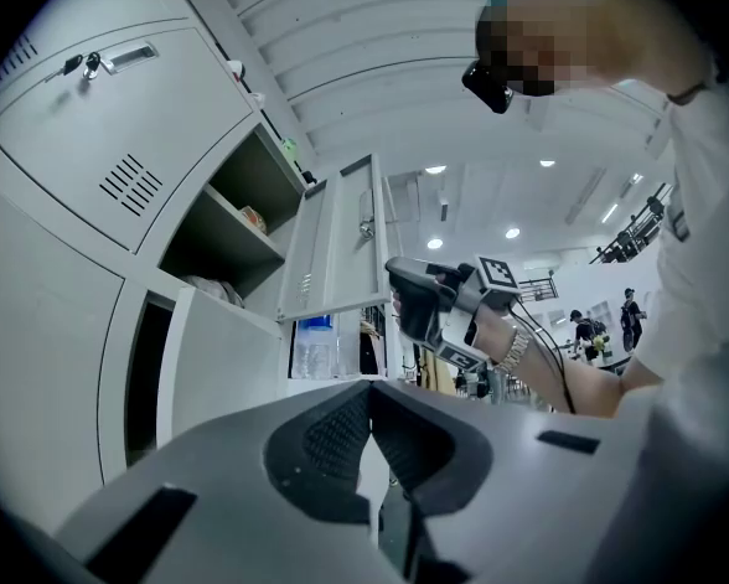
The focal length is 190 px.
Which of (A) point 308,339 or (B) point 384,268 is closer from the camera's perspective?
(B) point 384,268

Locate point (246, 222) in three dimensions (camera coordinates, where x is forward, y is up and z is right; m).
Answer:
(0.360, 0.154, -0.262)

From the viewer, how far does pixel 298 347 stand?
40.7cm

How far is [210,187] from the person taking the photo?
26.6cm

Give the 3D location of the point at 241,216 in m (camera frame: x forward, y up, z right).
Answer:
(0.346, 0.164, -0.267)

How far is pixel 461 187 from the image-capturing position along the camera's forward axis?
13.148 feet

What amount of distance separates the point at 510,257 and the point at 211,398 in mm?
7647

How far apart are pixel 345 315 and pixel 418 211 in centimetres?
485.8

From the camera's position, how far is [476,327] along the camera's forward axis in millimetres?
210

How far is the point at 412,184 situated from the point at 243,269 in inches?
180.82

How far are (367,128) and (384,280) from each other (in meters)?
1.493

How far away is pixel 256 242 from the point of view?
0.411 meters

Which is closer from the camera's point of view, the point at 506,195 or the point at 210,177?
the point at 210,177

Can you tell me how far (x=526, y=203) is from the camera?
390.9 cm

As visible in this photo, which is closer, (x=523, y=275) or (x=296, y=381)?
(x=296, y=381)

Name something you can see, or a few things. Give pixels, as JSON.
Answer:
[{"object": "door", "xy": [336, 252]}]

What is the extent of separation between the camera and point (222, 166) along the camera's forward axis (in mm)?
378

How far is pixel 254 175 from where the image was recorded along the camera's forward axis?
43.7cm
